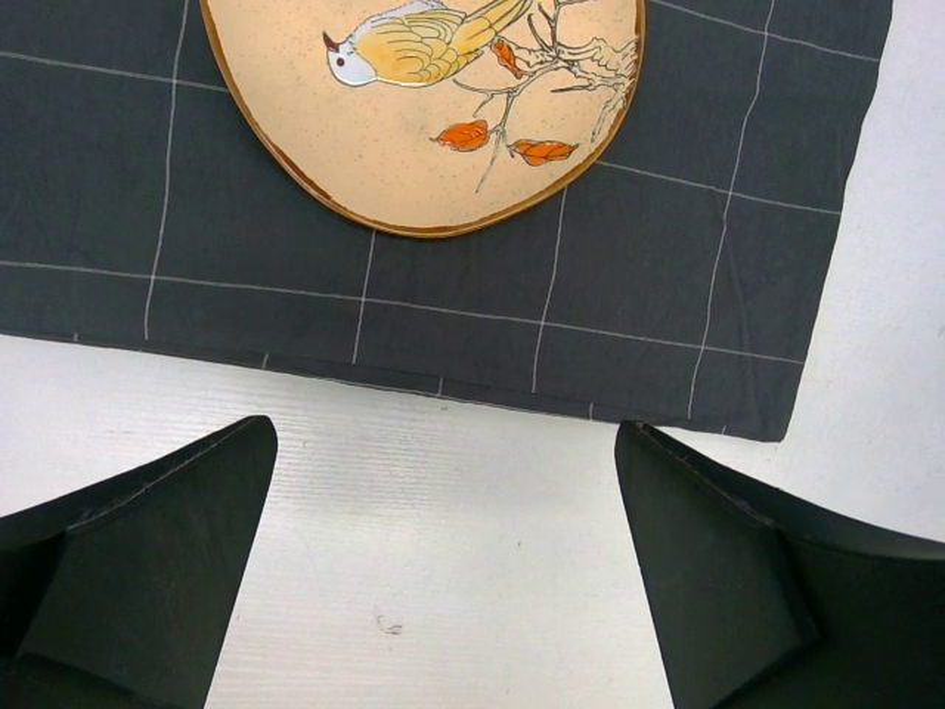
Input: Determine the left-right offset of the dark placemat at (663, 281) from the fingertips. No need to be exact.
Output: 4 inches to the right
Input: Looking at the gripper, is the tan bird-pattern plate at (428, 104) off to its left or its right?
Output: left
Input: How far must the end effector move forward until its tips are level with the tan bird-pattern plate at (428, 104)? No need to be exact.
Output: ~7 inches
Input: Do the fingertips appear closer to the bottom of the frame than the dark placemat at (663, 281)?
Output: yes
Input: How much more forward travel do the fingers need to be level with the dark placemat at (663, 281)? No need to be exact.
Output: ~6 inches
